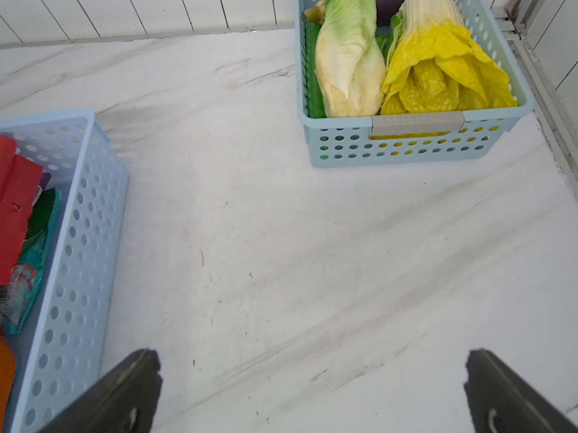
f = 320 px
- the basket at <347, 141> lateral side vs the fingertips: Right.
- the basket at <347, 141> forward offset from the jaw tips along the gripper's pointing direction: 23.2 cm.
